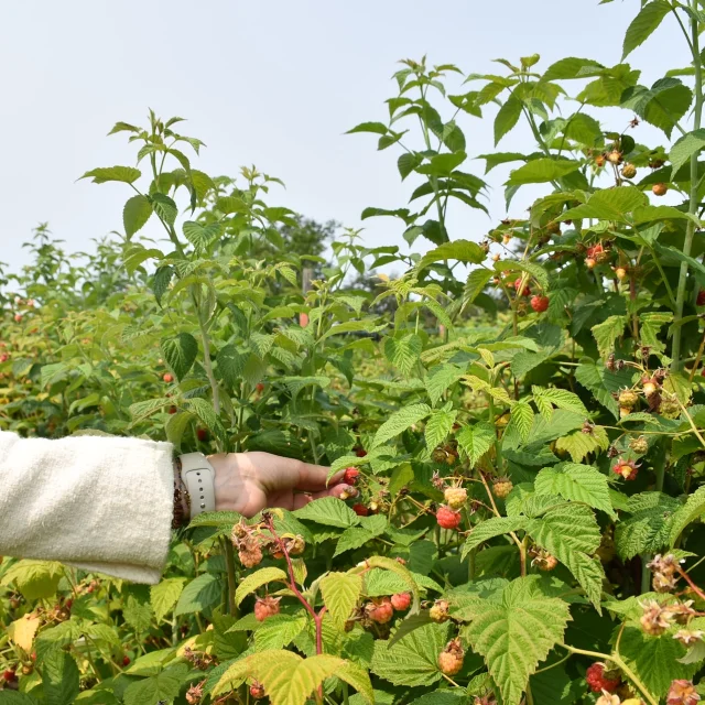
Question: If you measured the bracelet with a tape, what would you get along its longest side?
A) 12.2 cm
B) 35.6 cm
C) 7.1 cm
D) 20.8 cm
Answer: C

Question: Which is the more distant of the green leaf at pixel 412,657 and the white wristwatch?
A) the white wristwatch
B) the green leaf
Answer: A

Question: Quick one: depth of the bracelet?
A) 57.1 cm
B) 29.1 cm
C) 112.3 cm
Answer: C

